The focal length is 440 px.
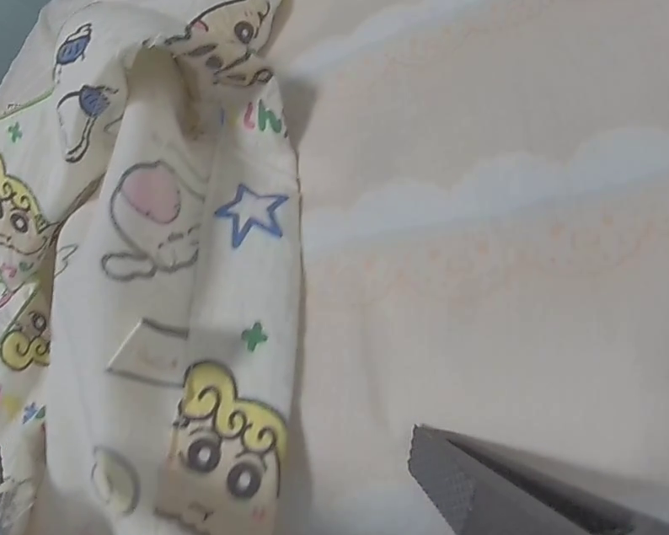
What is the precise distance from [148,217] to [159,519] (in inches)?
3.22

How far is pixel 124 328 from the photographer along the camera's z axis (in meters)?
0.104

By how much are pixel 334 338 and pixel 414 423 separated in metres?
0.029

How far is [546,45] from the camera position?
11.3 cm

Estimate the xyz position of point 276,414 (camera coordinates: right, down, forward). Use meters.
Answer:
(-0.013, 0.037, 0.108)

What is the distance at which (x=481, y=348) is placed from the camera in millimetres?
94

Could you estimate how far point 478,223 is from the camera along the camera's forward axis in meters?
0.106

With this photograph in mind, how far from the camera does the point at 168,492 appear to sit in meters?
0.098

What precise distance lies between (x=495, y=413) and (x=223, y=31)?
176 millimetres

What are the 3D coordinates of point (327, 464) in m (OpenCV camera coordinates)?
(0.000, 0.045, 0.098)

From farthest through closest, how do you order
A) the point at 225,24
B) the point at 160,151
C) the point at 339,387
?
the point at 225,24 → the point at 160,151 → the point at 339,387

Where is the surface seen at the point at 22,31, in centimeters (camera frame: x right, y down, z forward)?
(-131.9, -105.7, 141.2)

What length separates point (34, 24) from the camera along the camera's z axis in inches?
54.73

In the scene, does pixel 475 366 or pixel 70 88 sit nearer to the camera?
pixel 475 366

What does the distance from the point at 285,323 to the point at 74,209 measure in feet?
0.314

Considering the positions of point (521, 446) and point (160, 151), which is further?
point (160, 151)

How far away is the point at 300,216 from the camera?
135 millimetres

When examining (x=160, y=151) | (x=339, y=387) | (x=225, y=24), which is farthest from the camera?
(x=225, y=24)

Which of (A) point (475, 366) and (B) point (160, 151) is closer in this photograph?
(A) point (475, 366)

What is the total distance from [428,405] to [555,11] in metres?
0.113

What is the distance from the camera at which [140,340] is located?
107 millimetres

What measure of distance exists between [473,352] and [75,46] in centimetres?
14.8

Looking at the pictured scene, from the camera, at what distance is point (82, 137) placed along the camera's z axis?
12.5cm
